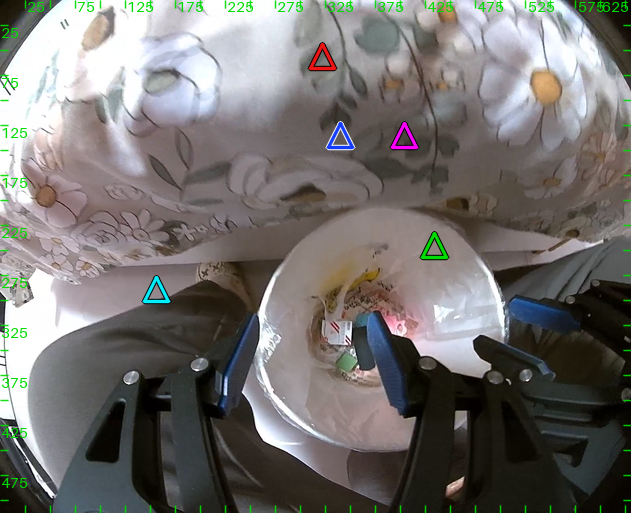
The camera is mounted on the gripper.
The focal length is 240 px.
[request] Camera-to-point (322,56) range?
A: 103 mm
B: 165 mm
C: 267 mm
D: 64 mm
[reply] D
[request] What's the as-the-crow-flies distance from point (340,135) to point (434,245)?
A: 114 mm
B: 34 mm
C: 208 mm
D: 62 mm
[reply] C
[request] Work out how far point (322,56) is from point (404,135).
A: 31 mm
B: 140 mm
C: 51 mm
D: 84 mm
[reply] C
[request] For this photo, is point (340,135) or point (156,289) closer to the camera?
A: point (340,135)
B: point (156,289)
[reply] A
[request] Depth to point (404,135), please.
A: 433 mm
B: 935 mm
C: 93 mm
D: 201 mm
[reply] C
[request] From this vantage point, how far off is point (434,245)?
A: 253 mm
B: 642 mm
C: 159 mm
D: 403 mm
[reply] A
